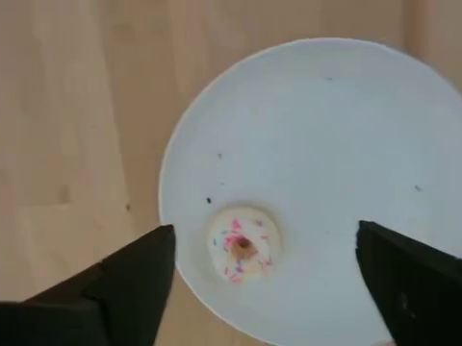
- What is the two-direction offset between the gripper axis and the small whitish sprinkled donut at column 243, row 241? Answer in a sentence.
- The gripper should go 0.4 centimetres to the left and 5.2 centimetres down.
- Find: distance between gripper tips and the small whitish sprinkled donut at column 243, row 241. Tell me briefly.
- 9.2 centimetres from the fingertips.
